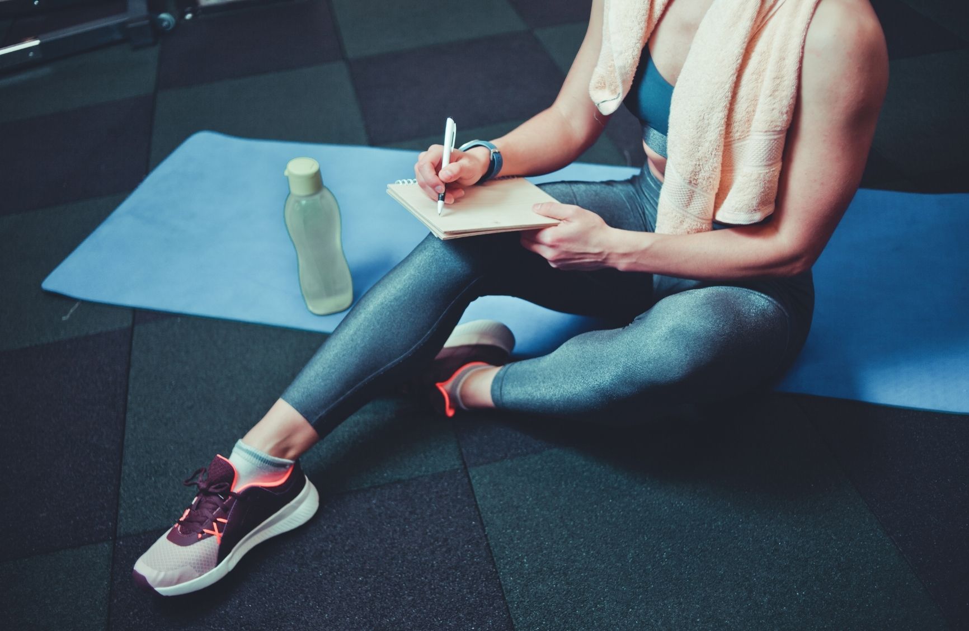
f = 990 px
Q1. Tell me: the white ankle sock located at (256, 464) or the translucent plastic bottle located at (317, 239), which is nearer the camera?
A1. The white ankle sock is the nearer one.

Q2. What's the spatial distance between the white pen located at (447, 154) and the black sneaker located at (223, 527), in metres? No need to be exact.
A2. ~0.5 m

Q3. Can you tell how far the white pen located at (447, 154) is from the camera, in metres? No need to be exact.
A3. The depth is 1.2 m.

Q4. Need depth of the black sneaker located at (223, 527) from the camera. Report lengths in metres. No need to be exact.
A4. 1.2 m or so.

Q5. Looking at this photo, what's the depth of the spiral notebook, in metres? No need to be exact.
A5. Its depth is about 1.2 m.

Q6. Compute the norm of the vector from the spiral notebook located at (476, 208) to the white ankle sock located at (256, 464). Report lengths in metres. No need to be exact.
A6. Looks like 0.4 m.

